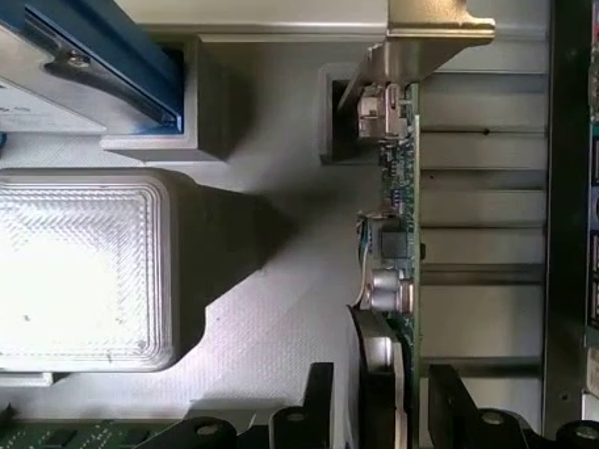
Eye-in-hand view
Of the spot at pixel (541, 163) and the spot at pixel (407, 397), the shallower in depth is the spot at pixel (407, 397).
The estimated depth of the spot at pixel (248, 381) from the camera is 21.5 cm.
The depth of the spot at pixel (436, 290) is 21.2 cm.
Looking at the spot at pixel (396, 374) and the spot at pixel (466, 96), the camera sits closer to the spot at pixel (396, 374).
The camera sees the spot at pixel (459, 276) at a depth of 21.1 cm.
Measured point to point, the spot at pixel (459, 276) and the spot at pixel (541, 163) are 5.7 cm apart.
